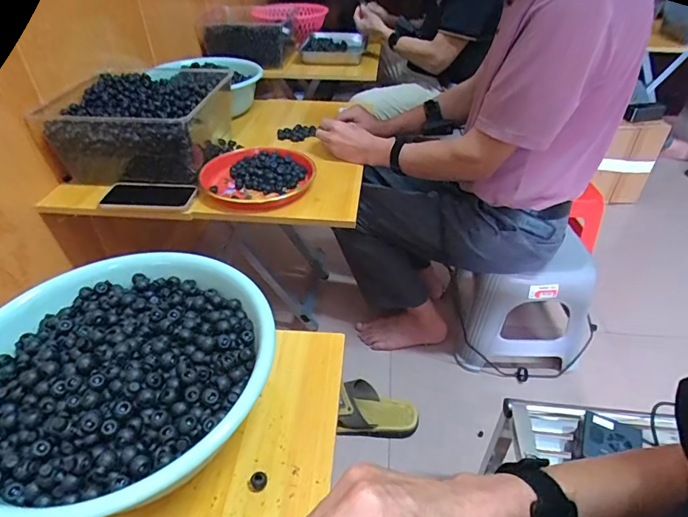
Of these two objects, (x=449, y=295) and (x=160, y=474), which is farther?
(x=449, y=295)

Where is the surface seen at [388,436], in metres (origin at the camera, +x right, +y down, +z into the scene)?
(0.100, 0.398, 0.978)

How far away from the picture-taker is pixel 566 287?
993 mm

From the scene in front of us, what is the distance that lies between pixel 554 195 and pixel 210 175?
702 millimetres

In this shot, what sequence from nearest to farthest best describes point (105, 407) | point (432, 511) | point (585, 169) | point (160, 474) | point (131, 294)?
point (432, 511), point (160, 474), point (105, 407), point (131, 294), point (585, 169)

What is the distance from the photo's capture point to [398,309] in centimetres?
116.3

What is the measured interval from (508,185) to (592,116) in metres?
0.177

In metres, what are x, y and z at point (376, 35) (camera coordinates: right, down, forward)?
(0.104, -0.724, 1.420)

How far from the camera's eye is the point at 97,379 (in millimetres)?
404

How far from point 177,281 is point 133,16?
863mm

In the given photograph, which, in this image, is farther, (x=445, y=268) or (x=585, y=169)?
(x=445, y=268)

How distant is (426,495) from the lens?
277 millimetres

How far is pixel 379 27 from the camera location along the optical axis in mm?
1342

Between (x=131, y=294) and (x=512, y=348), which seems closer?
(x=131, y=294)

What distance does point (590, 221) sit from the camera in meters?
1.383

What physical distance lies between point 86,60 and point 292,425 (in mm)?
884

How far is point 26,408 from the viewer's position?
1.292ft

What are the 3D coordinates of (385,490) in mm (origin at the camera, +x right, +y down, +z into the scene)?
(25, 140, 263)

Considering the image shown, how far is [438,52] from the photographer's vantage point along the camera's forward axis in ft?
4.222

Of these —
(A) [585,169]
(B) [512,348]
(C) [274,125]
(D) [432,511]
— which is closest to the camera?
(D) [432,511]

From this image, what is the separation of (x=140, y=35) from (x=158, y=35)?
0.155m

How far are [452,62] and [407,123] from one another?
0.420 meters

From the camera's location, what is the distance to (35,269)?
80.9 cm
